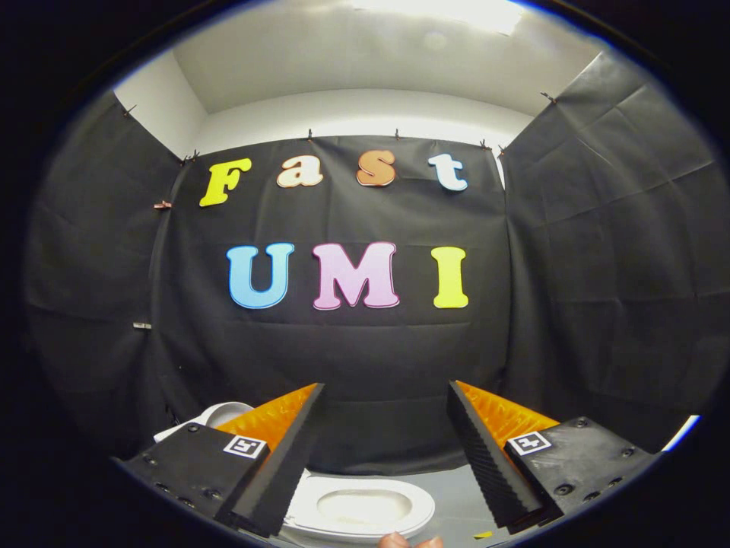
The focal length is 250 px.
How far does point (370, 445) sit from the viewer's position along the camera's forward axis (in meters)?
0.88

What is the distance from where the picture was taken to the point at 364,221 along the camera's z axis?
1.08 meters

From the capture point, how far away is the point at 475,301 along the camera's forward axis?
0.99 metres

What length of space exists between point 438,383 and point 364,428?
420 mm

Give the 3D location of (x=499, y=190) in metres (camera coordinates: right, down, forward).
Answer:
(0.712, -0.522, 1.099)

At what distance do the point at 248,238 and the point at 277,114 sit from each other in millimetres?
1114

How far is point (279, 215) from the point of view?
1.08 m

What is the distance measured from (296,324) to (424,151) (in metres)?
1.20

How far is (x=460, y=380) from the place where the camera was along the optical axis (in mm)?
928

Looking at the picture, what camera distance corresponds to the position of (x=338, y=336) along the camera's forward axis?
965mm

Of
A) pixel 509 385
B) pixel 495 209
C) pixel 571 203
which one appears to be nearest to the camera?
pixel 571 203

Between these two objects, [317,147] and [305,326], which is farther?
[317,147]

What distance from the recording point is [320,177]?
1134mm

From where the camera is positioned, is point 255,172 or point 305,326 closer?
point 305,326

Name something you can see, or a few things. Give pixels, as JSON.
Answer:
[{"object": "grey floor", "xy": [458, 495]}, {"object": "small yellow scrap", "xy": [483, 535]}, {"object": "small white toilet", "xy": [360, 506]}]

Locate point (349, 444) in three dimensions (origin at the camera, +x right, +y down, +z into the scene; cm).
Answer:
(-10.2, 91.4, 87.9)

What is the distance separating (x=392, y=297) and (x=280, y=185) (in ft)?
2.77

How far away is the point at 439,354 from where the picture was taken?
0.95 m
